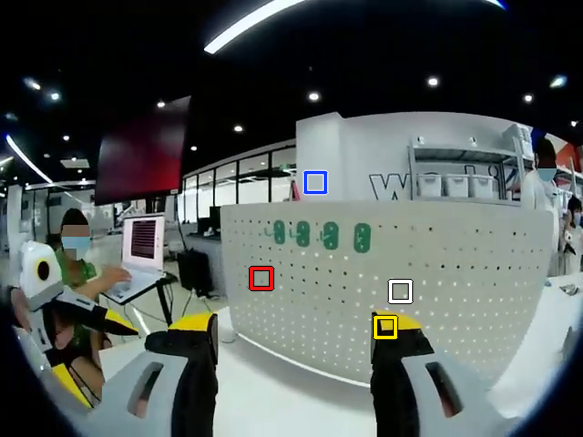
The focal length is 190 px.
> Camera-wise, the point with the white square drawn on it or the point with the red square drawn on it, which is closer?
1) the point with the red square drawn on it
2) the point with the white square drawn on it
2
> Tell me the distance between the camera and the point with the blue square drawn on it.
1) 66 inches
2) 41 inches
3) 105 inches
3
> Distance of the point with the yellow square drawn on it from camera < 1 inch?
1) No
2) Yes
1
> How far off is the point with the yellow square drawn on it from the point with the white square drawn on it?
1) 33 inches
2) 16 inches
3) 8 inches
3
